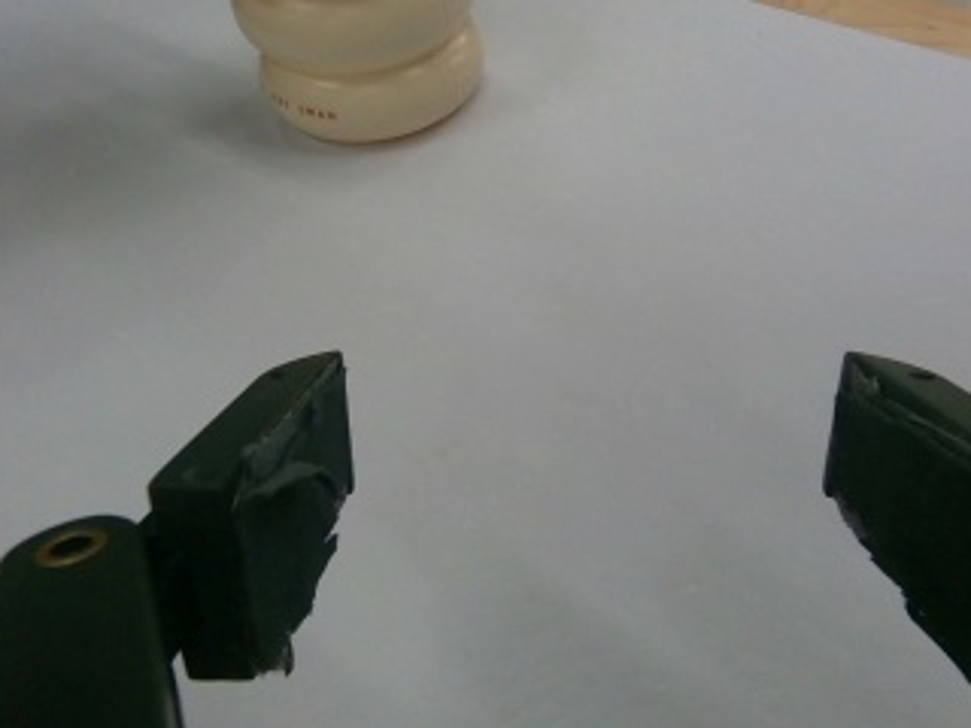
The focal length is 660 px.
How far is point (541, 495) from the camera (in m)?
0.19
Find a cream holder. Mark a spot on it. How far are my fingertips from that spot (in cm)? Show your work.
Where the fingertips would meet: pixel (578, 414), depth ≈ 11.2 cm
Cream holder: pixel (368, 62), depth ≈ 25.8 cm
Forward = object depth − fingertip depth = 25.8 − 11.2 = 14.6 cm
Right of the fingertips ≈ -7.1 cm
Down from the fingertips ≈ -12.8 cm
Total distance = √(forward² + right² + down²) = √(14.6² + (-7.1)² + (-12.8)²) = 20.7 cm
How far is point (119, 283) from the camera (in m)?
0.25
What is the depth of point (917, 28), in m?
0.37
